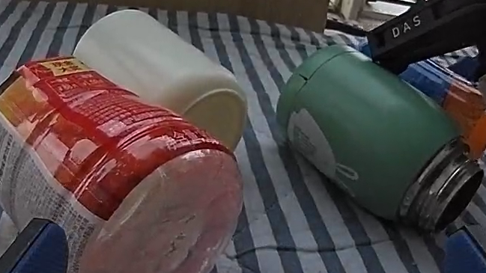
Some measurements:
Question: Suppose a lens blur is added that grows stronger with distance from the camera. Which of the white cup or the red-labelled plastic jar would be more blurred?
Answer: the white cup

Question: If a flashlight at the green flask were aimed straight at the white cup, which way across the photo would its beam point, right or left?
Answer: left

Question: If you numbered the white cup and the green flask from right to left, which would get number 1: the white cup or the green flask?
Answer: the green flask

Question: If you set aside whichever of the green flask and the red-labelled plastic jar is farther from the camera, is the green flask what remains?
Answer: no

